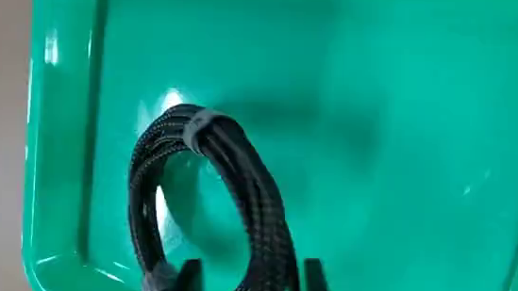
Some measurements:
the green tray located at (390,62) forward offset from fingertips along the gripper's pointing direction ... 1.6 inches
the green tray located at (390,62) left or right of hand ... right
